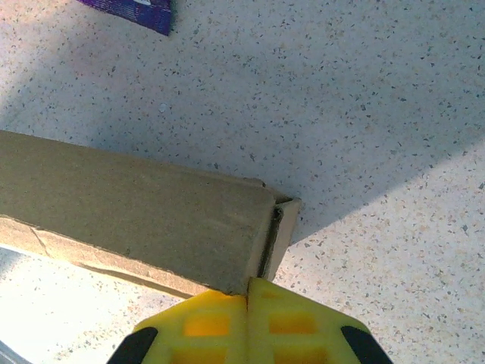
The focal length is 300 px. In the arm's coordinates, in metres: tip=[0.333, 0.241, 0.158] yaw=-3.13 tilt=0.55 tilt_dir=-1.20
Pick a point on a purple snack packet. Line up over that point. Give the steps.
Purple snack packet: at (152, 14)
Going straight down, the gripper lands at: (286, 237)
Gap right in the picture ≈ -0.110 m
Gap up in the picture ≈ 0.191 m
Picture right, in the arm's axes = (cos(yaw), sin(yaw)) = (cos(-3.13), sin(-3.13)) = (-1.000, -0.012)
Picture up, in the arm's axes = (-sin(yaw), cos(yaw)) = (0.012, -1.000)
Move = gap right × picture right + gap up × picture up = -0.110 × (-1.000, -0.012) + 0.191 × (0.012, -1.000) = (0.112, -0.190) m
New position = tip + move = (0.333, 0.241) + (0.112, -0.190) = (0.445, 0.051) m
Length of the move = √(0.112² + (-0.190)²) = 0.221 m
Already lined up (within 0.02 m)? 0.221 ≥ 0.02, so no
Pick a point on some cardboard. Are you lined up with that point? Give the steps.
Cardboard: at (183, 231)
Going straight down, the gripper lands at: (286, 237)
Gap right in the picture ≈ -0.021 m
Gap up in the picture ≈ 0.020 m
Picture right, in the arm's axes = (cos(yaw), sin(yaw)) = (cos(-3.13), sin(-3.13)) = (-1.000, -0.012)
Picture up, in the arm's axes = (-sin(yaw), cos(yaw)) = (0.012, -1.000)
Move = gap right × picture right + gap up × picture up = -0.021 × (-1.000, -0.012) + 0.020 × (0.012, -1.000) = (0.021, -0.020) m
New position = tip + move = (0.333, 0.241) + (0.021, -0.020) = (0.354, 0.221) m
Length of the move = √(0.021² + (-0.020)²) = 0.029 m
Lined up (within 0.02 m)? 0.029 ≥ 0.02, so no
